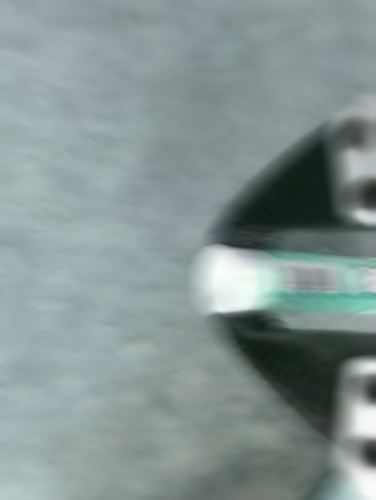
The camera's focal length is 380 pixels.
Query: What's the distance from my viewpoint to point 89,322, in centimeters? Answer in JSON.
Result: {"value_cm": 13.0}
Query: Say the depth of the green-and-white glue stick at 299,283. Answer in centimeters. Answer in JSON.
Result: {"value_cm": 12.3}
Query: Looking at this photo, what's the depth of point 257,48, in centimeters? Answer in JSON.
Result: {"value_cm": 14.7}
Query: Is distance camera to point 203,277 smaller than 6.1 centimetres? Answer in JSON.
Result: {"value": false}
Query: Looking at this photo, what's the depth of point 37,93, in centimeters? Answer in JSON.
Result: {"value_cm": 12.5}
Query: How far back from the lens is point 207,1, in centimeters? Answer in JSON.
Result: {"value_cm": 14.2}
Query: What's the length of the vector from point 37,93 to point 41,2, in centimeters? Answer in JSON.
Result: {"value_cm": 2.9}
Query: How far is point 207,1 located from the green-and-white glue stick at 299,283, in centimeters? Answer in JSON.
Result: {"value_cm": 10.6}
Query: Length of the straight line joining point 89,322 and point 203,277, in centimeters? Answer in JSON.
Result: {"value_cm": 4.2}
